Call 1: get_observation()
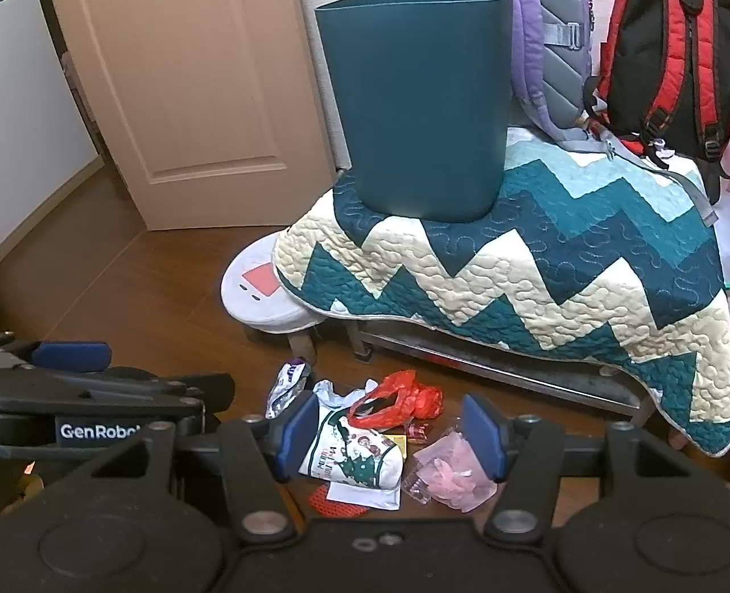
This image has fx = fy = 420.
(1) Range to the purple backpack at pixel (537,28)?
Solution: 53.2 centimeters
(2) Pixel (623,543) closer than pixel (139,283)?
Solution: Yes
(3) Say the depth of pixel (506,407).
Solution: 76.5 centimeters
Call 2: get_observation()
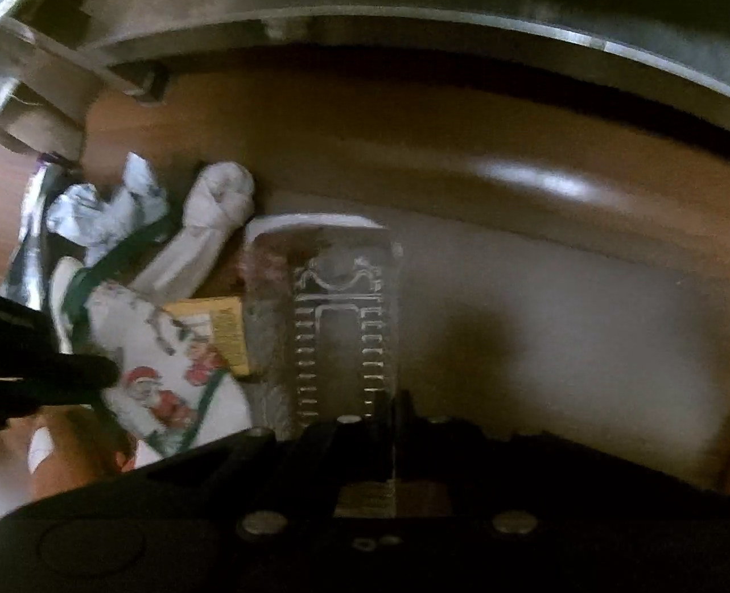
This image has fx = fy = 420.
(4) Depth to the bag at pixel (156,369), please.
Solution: 21.6 centimeters
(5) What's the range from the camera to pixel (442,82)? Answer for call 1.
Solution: 41.5 centimeters
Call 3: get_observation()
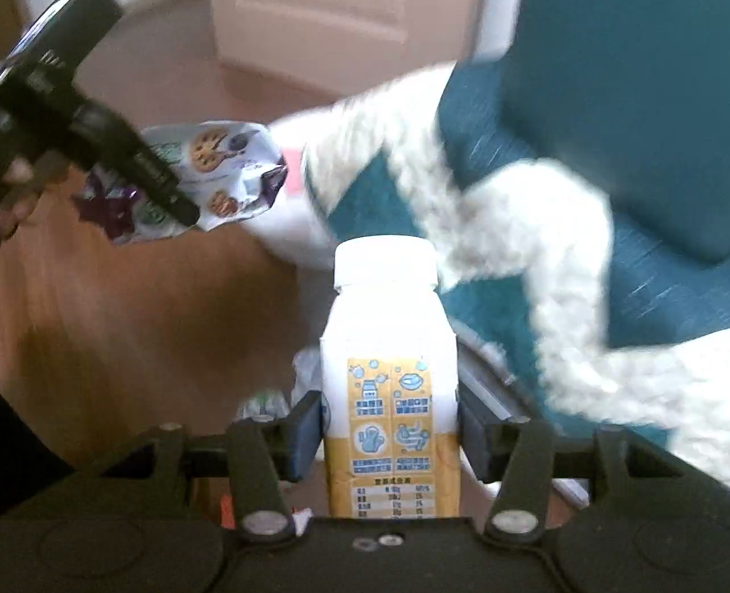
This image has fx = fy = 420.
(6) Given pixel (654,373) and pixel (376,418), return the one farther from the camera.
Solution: Pixel (654,373)
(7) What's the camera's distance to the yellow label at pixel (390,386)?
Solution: 11.7 centimeters
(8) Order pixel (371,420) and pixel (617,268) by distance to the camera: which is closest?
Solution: Pixel (371,420)
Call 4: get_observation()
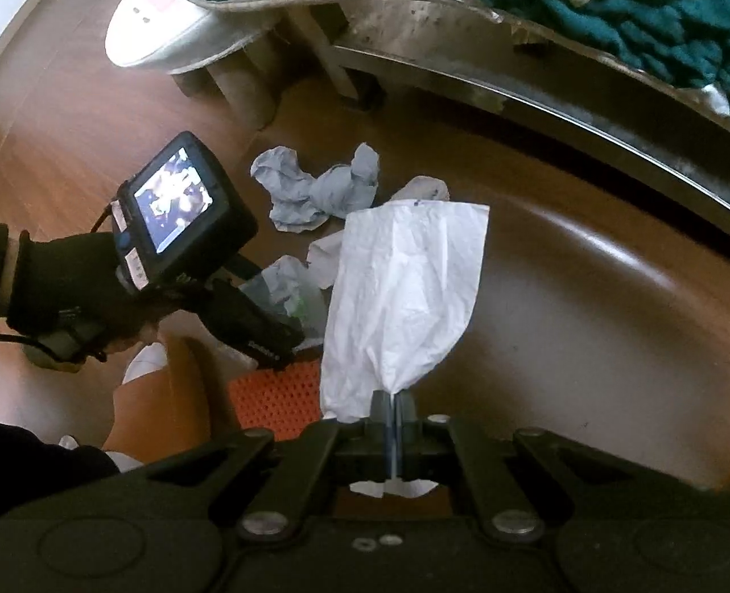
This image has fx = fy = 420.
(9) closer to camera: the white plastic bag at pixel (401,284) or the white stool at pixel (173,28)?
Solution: The white plastic bag
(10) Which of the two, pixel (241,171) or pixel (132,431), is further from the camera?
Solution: Pixel (241,171)
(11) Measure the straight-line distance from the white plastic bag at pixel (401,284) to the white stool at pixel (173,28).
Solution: 35.3 centimeters
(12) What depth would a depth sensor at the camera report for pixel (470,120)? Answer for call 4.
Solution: 37.5 centimeters
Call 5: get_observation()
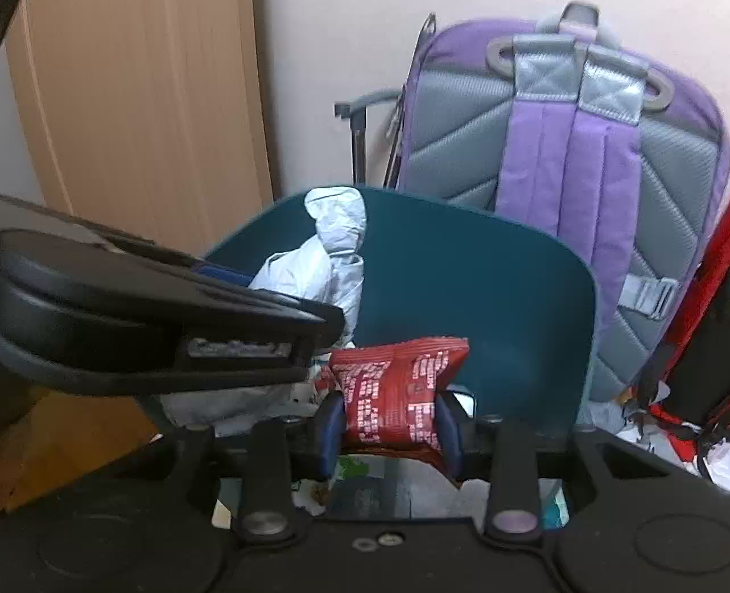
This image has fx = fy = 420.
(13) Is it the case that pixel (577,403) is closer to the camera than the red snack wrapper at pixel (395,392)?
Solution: No
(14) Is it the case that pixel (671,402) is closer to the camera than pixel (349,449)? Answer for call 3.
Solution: No
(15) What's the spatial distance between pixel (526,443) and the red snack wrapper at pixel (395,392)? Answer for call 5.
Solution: 5.7 centimeters
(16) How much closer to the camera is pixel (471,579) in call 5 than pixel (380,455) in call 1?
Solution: 62.9 centimeters
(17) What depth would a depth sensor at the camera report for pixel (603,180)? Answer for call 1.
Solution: 59.0 centimeters
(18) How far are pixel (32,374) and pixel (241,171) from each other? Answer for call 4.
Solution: 51.8 centimeters
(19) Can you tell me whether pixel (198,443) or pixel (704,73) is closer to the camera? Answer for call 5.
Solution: Pixel (198,443)
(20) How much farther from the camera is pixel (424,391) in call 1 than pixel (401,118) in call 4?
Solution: 36.1 centimeters
